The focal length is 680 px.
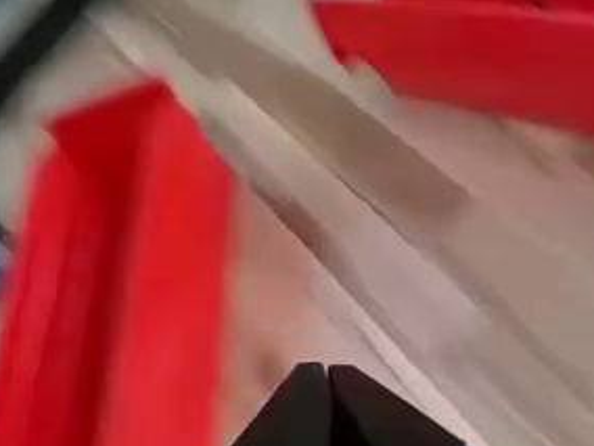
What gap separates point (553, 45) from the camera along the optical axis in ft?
0.972

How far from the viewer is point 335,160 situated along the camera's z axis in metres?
0.441

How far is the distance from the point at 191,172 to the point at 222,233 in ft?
0.167

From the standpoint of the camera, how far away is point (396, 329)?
1.205 ft

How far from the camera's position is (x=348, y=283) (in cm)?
39.5

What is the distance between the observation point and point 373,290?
15.14 inches

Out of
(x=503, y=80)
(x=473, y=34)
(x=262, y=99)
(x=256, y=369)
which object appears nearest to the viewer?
(x=473, y=34)

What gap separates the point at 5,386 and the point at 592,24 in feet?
1.097

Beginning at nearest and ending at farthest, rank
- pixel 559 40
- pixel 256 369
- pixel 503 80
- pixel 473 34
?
pixel 559 40 < pixel 473 34 < pixel 503 80 < pixel 256 369

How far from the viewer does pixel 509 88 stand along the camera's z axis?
35.7cm

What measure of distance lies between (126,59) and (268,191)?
0.771 feet

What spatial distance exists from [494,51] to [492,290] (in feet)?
0.384

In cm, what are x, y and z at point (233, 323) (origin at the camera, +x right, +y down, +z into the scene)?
(-4.0, 6.3, 42.1)

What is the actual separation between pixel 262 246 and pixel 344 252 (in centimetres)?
5.9

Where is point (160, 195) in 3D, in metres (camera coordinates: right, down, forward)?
(-0.075, -0.014, 0.372)

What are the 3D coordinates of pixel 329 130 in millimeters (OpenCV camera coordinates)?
(21, -60, 456)

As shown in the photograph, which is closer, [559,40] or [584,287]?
[559,40]

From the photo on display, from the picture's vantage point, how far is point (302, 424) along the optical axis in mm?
79

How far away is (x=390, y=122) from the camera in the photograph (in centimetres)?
43.3

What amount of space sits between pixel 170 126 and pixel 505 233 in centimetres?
19.4

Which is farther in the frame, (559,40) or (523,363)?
(523,363)

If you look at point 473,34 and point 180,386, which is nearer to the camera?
point 473,34

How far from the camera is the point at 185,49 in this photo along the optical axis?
0.573 meters
